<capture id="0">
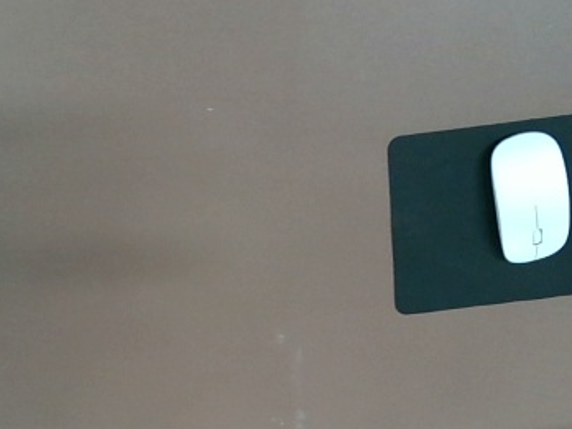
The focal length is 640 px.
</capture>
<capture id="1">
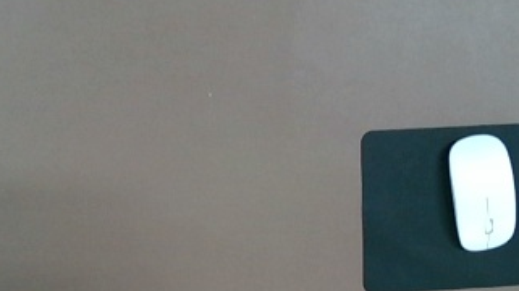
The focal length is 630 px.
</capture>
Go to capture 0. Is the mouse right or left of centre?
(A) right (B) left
(A)
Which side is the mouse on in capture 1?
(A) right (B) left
(A)
